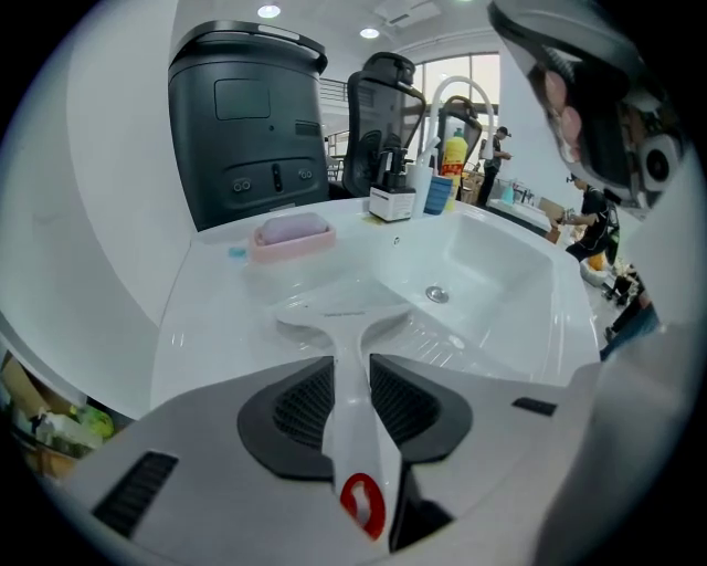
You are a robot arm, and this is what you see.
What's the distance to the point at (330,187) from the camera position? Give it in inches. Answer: 34.1 in
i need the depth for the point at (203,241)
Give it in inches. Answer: 8.2 in
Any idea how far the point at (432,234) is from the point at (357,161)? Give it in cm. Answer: 61.4 cm
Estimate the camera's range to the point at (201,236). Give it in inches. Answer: 8.2 in
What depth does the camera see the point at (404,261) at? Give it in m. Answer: 0.370 m
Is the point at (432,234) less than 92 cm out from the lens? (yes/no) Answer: Yes
